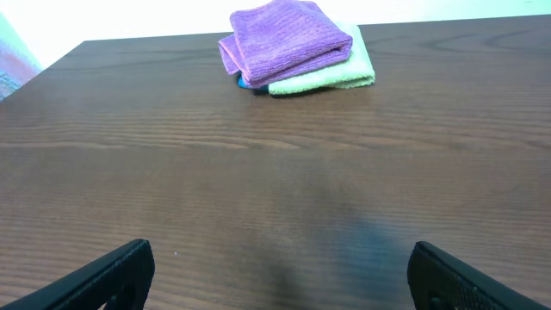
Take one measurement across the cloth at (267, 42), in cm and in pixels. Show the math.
Physical span ≈ 15.6 cm
Endpoints: (222, 57), (332, 23)
Span in the image = √((332 - 222)² + (57 - 23)²) = 115 px
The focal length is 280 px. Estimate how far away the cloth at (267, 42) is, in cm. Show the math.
Depth = focal length · physical span / span in the image = 280 · 15.6 / 115 = 38.0 cm
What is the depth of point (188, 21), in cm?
60.9
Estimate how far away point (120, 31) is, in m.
0.65
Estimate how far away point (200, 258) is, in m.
0.24
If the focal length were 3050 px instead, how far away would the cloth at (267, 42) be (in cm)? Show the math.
Depth = focal length · physical span / span in the image = 3050 · 15.6 / 115 = 413.7 cm
